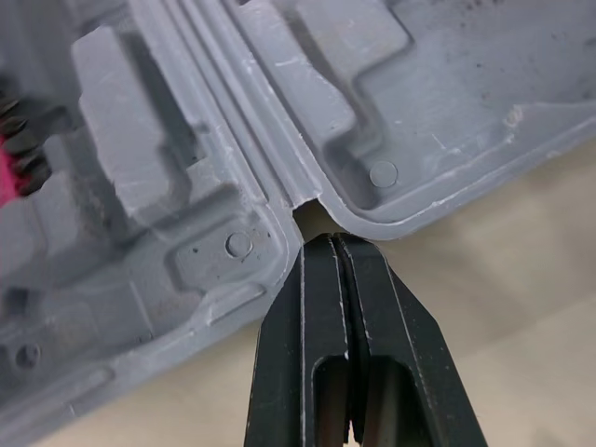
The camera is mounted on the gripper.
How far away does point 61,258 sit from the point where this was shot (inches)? Approximately 4.1 in.
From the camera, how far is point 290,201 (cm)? 9.4 cm.
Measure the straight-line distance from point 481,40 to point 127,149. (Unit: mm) About 109 mm.
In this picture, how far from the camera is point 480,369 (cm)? 9.9 cm, roughly.
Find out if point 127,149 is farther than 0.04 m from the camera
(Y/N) Y.
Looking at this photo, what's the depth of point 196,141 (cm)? It's 10.7 cm away.
